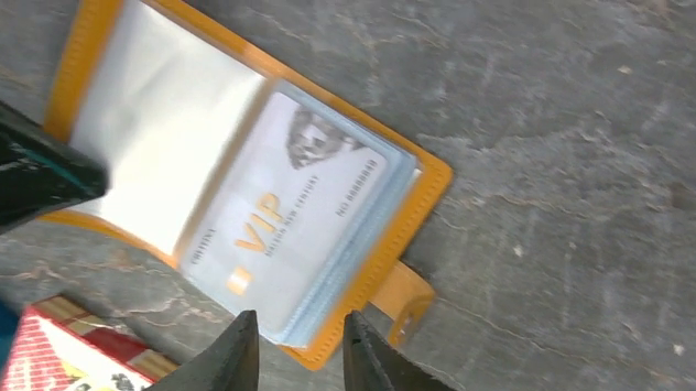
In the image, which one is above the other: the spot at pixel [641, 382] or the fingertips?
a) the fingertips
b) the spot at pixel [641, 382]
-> a)
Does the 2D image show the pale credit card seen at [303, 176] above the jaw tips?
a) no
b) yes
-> b)
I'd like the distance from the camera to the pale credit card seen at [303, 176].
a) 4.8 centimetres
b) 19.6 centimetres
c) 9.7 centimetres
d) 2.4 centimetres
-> b)
